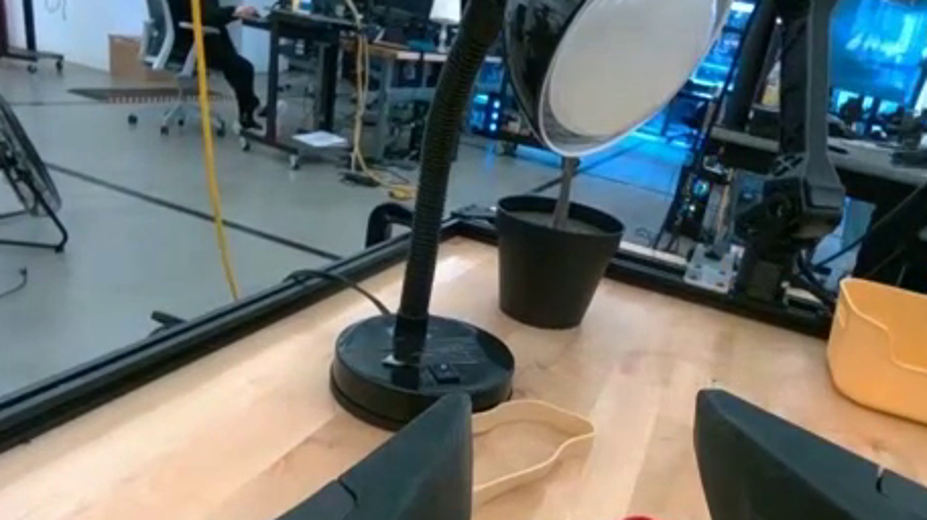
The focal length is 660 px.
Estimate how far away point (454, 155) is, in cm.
43.0
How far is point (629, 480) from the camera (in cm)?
40.9
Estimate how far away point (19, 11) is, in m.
4.854
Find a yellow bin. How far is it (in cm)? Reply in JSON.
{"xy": [873, 328], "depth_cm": 54.9}
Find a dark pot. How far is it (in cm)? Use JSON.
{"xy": [551, 258], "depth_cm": 56.5}
